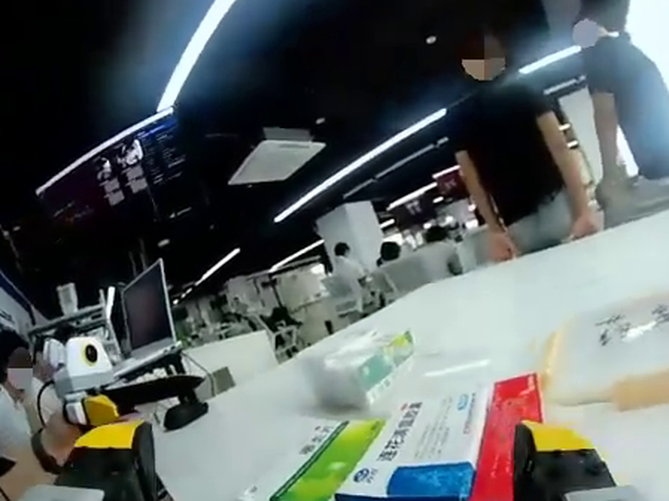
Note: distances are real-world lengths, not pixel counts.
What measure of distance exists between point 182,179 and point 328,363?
0.757m

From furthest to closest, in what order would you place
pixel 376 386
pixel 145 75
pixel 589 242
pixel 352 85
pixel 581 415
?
pixel 352 85 → pixel 145 75 → pixel 589 242 → pixel 376 386 → pixel 581 415

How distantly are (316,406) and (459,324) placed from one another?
31.0cm

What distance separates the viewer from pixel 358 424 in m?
0.244

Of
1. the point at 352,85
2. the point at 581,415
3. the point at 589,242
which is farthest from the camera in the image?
the point at 352,85

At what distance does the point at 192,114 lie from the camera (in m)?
2.575

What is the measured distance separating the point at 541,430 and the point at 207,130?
11.099ft

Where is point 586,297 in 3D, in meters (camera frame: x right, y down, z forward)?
(0.389, 0.058, 0.369)

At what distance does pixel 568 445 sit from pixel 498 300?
587mm

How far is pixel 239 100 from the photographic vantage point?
2696mm

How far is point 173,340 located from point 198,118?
2.619 metres

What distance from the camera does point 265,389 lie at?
0.566 meters

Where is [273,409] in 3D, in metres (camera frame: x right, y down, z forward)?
(-0.094, 0.243, 0.434)

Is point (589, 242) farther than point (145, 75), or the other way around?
point (145, 75)

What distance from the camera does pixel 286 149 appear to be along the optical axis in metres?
3.471

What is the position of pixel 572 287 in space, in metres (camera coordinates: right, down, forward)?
(0.431, 0.051, 0.448)

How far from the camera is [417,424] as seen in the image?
0.677 ft

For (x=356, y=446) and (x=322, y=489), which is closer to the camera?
(x=322, y=489)

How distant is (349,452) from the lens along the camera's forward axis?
0.202 meters

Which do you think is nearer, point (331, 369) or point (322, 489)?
point (322, 489)

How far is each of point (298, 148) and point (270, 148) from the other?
0.361 m

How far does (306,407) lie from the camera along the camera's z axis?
0.402 meters

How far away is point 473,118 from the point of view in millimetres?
1094
